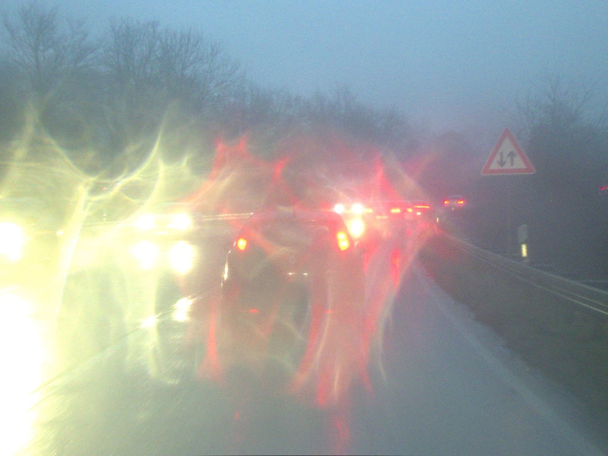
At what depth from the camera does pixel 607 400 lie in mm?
10168

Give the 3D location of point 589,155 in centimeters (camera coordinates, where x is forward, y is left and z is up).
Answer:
(1988, -435, 110)

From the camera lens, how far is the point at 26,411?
29.8ft

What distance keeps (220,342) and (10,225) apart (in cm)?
1354

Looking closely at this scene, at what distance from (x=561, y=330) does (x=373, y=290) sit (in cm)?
253

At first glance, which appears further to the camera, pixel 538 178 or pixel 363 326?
pixel 538 178

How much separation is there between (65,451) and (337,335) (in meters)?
6.16

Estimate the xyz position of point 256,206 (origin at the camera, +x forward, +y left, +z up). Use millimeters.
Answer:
(13945, 508, 226)

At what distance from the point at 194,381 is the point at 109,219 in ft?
138

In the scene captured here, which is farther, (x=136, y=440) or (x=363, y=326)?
(x=363, y=326)

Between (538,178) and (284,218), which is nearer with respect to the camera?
(284,218)

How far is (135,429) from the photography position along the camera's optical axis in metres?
8.59

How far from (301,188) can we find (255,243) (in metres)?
0.80

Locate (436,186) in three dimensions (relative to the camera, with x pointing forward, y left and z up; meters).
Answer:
(20.13, -2.05, 0.63)

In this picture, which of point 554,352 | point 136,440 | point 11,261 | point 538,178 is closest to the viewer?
point 136,440

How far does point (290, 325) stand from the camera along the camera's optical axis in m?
13.7

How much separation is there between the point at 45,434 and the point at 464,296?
1235 cm

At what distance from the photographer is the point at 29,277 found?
25993 millimetres

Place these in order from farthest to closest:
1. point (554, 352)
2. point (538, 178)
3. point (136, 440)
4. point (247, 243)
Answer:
1. point (538, 178)
2. point (247, 243)
3. point (554, 352)
4. point (136, 440)

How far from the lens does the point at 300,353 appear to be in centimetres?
1377

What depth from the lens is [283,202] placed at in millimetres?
13971

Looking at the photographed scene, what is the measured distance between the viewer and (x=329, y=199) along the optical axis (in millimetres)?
13864

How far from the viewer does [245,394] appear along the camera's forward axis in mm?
13693
